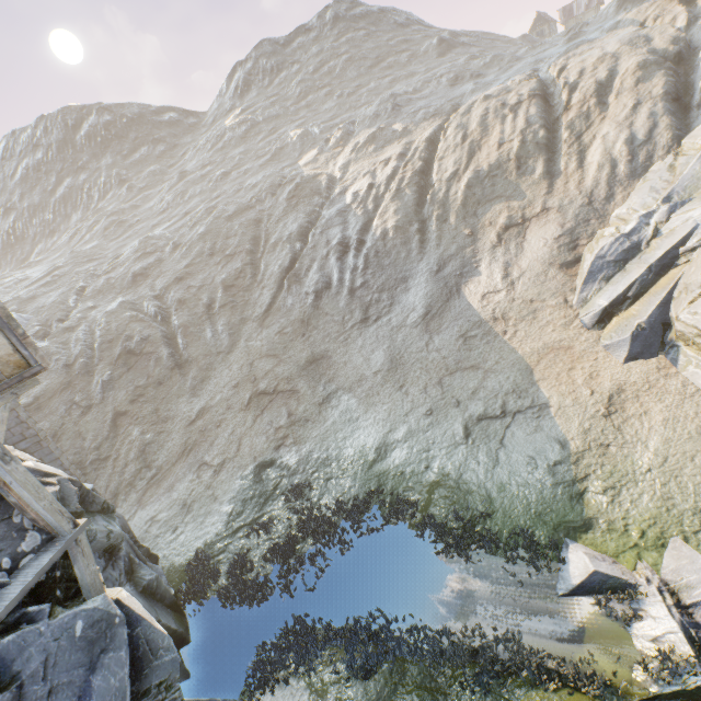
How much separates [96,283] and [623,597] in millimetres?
47465

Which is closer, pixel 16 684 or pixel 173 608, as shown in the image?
pixel 16 684

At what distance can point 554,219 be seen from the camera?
66.1 feet

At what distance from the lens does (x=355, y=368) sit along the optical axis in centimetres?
2055

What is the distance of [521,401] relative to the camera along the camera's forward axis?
46.3ft

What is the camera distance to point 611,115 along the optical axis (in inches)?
854

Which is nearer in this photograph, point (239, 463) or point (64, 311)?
point (239, 463)

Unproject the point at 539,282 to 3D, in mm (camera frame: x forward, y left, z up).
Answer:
(18109, -9762, 3537)

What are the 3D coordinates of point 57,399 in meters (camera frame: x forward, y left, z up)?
(25.31, 21.16, -3.52)

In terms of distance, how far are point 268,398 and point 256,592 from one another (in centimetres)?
1047

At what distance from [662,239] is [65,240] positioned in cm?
8525

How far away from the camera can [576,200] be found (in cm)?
2009

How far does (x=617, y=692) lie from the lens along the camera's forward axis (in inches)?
276

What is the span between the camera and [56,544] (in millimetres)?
6980

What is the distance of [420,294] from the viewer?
72.6 ft

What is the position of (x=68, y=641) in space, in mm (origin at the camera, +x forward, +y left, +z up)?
(6242, 5023, -5179)

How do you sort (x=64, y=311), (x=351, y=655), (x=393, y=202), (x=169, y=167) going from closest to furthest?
(x=351, y=655) < (x=393, y=202) < (x=64, y=311) < (x=169, y=167)

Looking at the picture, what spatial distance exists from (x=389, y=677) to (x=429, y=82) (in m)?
65.5

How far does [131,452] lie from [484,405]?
20341 mm

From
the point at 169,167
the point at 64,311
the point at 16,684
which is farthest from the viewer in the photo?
the point at 169,167

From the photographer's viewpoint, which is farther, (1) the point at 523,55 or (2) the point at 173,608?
(1) the point at 523,55

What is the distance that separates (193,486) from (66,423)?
13.0 metres

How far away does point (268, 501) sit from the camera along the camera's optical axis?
1550cm
